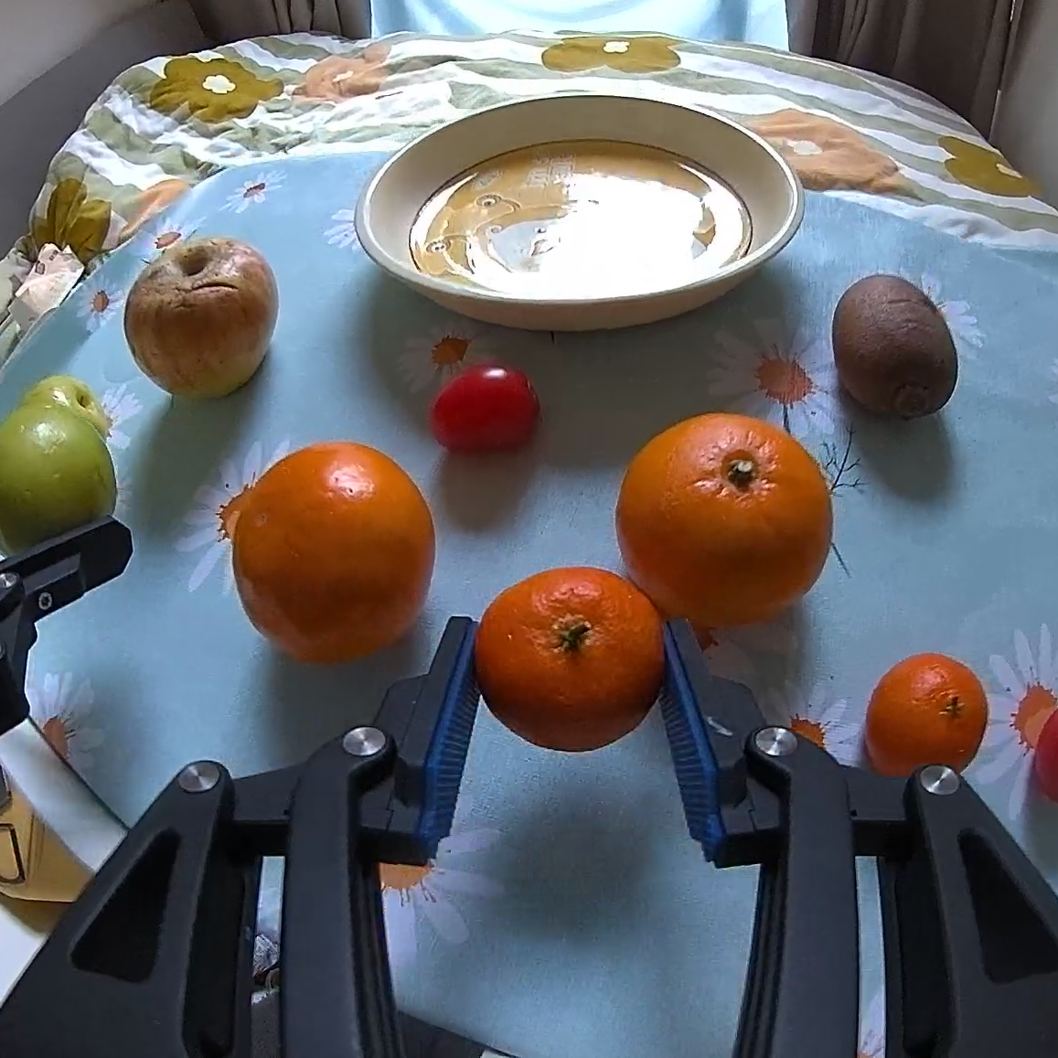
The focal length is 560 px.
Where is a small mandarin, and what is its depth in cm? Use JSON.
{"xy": [570, 657], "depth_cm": 10.0}
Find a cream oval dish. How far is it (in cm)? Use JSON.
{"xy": [774, 236], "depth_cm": 19.5}
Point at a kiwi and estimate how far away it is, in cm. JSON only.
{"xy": [892, 346], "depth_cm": 16.3}
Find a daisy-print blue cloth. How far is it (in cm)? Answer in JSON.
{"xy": [1020, 510], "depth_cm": 16.1}
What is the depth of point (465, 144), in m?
0.267
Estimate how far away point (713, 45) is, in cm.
80.9
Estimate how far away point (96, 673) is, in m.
0.153
